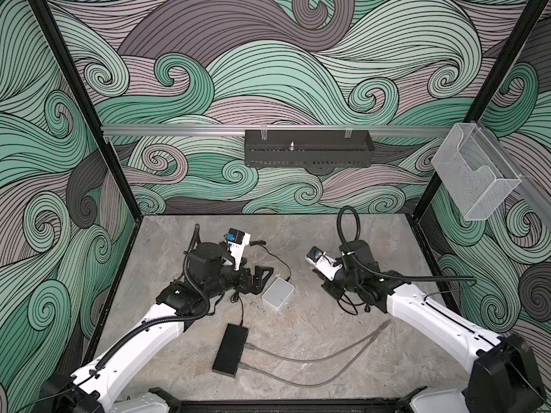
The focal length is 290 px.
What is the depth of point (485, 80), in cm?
87.5
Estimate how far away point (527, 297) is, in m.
0.769
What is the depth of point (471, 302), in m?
0.974
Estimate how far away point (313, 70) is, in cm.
86.4
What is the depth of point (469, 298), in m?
0.981
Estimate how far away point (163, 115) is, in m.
0.962
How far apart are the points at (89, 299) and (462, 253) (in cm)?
126.4
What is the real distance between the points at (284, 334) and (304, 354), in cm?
8.4
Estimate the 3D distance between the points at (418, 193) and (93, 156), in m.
1.228
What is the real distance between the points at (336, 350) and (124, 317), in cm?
67.2
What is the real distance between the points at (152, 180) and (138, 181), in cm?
5.5
